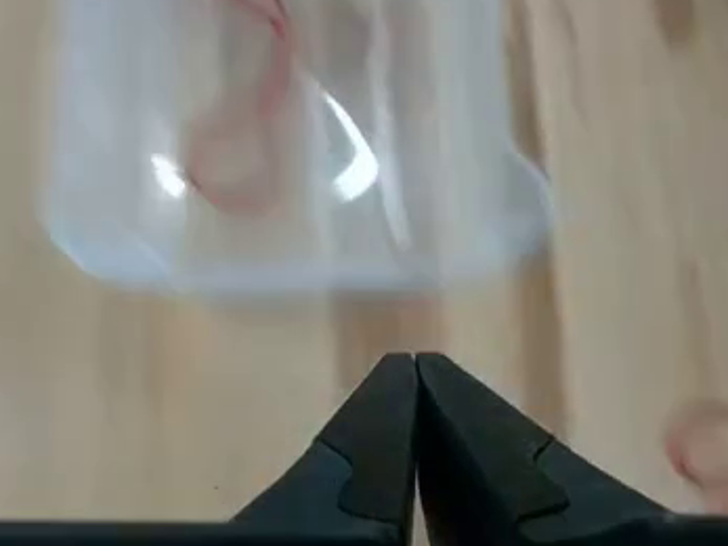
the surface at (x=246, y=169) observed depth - 26.9 centimeters.
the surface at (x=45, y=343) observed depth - 25.3 centimeters.
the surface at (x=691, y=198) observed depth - 27.6 centimeters.
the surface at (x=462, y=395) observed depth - 8.8 centimeters.
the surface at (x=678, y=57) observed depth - 28.8 centimeters.
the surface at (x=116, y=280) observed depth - 25.8 centimeters.
